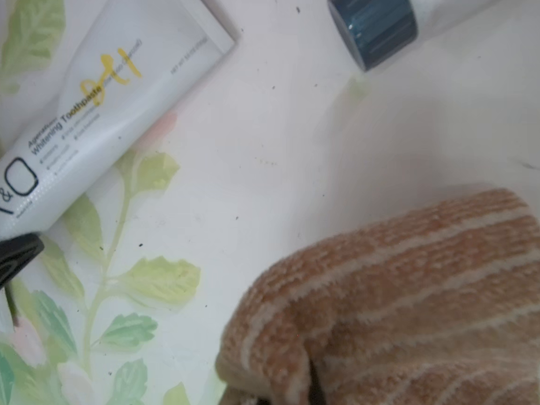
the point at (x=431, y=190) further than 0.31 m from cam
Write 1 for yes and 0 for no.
0
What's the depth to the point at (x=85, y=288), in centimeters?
roughly 21 cm
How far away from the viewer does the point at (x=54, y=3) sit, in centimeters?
roughly 15 cm
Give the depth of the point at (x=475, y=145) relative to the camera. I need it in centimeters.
roughly 12 cm
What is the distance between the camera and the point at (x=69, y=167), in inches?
roughly 6 in
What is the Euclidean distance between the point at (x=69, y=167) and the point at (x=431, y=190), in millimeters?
roughly 163 mm
